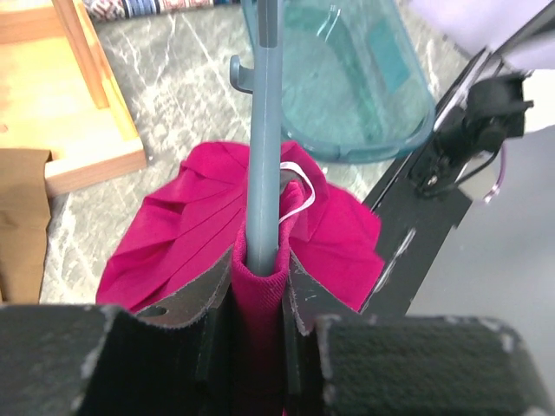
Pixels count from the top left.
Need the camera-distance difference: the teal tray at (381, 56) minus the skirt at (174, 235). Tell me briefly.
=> It's 189 millimetres farther away.
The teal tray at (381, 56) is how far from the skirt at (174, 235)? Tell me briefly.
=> Estimated: 445 millimetres.
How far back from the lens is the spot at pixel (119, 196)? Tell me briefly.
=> 419 millimetres.
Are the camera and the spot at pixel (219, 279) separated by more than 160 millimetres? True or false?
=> false
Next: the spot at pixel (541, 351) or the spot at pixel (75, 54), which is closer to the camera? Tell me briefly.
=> That would be the spot at pixel (75, 54).
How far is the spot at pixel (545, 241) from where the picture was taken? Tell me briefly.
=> Maybe 571 millimetres.
